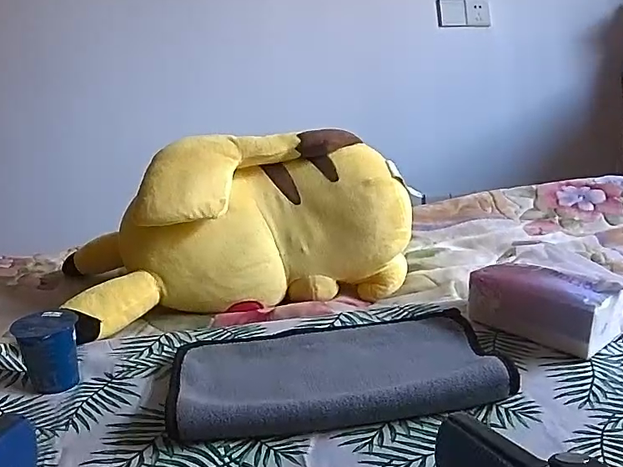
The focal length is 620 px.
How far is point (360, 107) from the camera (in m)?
1.79
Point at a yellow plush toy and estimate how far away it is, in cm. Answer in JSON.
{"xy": [268, 219], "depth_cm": 80.6}
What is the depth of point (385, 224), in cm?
80.1
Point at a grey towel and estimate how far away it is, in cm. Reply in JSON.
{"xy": [324, 377], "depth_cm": 55.8}
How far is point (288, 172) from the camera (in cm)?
82.2
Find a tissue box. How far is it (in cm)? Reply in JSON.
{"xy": [570, 313], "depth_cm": 55.1}
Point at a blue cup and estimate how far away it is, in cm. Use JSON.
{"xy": [47, 336], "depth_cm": 57.6}
